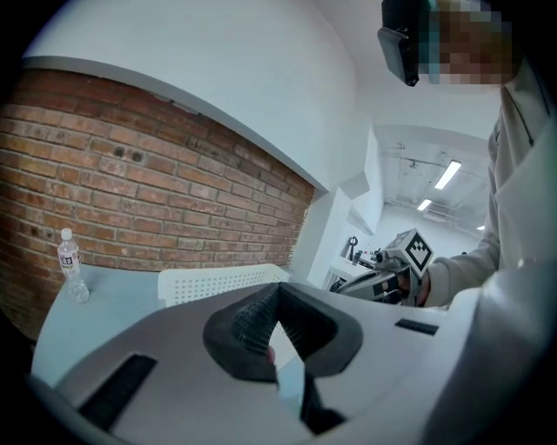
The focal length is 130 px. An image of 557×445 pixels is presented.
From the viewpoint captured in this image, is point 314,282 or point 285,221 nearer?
point 285,221

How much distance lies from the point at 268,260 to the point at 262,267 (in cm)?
48.3

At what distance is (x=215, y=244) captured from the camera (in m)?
0.597

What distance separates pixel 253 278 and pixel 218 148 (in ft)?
1.753

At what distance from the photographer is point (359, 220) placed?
7.327 feet

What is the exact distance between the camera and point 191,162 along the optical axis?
0.432m

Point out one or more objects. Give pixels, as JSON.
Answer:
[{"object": "bottle", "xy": [70, 260]}]

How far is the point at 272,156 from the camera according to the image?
629mm

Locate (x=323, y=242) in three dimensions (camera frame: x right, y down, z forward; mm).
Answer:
(352, 164, 980)

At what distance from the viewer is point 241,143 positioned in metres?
0.548

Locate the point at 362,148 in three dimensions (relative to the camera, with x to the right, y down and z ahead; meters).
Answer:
(0.625, -0.541, 0.799)

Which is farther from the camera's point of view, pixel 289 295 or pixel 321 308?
pixel 289 295

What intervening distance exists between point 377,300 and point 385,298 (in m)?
0.016

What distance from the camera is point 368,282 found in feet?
0.594

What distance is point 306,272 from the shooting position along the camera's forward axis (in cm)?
98.5

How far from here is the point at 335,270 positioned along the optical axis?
1.354 meters

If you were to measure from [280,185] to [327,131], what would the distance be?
49.2 centimetres

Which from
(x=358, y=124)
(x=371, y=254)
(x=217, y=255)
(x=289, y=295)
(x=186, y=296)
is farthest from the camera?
(x=371, y=254)
